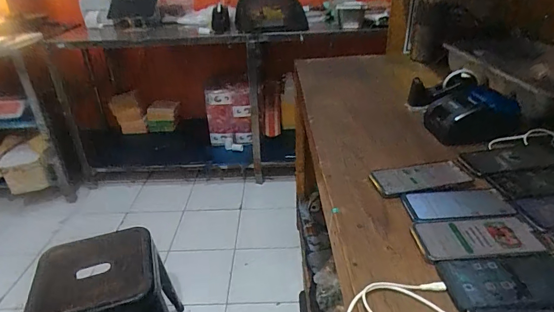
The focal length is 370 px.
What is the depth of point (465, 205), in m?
0.589
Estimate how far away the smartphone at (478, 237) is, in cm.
52.3
